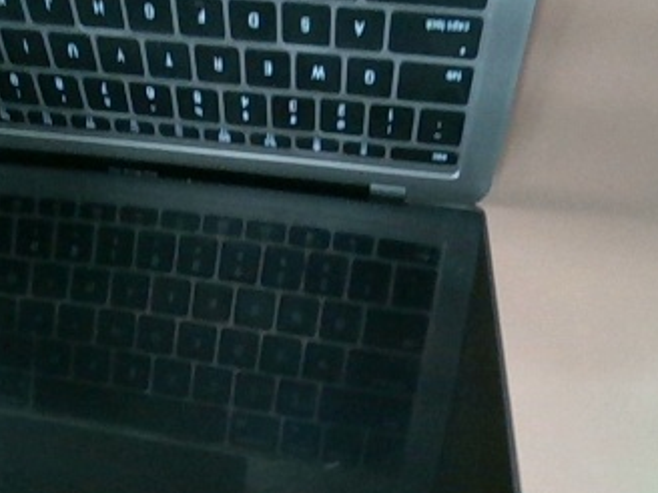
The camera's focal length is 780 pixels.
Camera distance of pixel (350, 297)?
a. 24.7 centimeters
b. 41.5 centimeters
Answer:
a
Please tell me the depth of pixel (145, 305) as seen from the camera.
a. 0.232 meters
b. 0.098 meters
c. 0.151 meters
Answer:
a
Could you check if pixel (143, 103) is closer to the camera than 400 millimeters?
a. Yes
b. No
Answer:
a
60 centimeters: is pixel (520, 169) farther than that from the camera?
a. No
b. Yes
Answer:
a
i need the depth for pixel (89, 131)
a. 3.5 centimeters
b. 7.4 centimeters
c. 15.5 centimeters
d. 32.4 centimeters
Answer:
d
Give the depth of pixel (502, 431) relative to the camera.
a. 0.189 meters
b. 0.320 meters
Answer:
a
